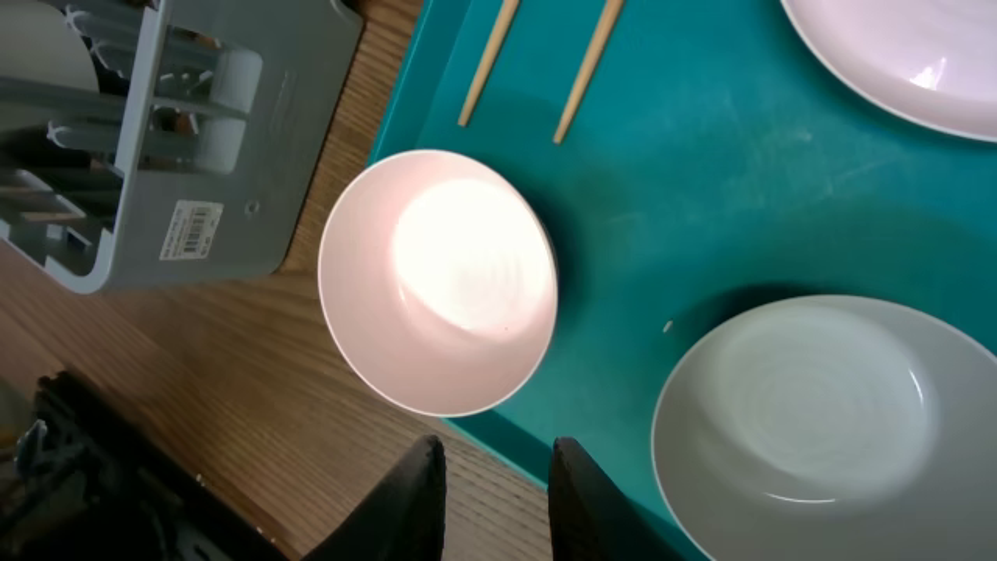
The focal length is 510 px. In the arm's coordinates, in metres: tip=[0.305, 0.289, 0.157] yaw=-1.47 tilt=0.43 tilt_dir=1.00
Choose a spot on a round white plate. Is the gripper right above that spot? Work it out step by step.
Round white plate: pixel (908, 49)
Where the gripper would land: (608, 300)
Error right in the image ≈ 0.105 m
Error up in the image ≈ 0.103 m
Image right, in the arm's axes = (cos(yaw), sin(yaw)) = (cos(-1.47), sin(-1.47)) = (0.101, -0.995)
Image up, in the arm's axes = (-sin(yaw), cos(yaw)) = (0.995, 0.101)
Move = error right × image right + error up × image up = 0.105 × (0.101, -0.995) + 0.103 × (0.995, 0.101) = (0.113, -0.094) m
New position = tip + move = (0.305, 0.289) + (0.113, -0.094) = (0.418, 0.195) m
Distance to move = √(0.113² + (-0.094)²) = 0.147 m
Lined up (within 0.02 m)? 0.147 ≥ 0.02, so no
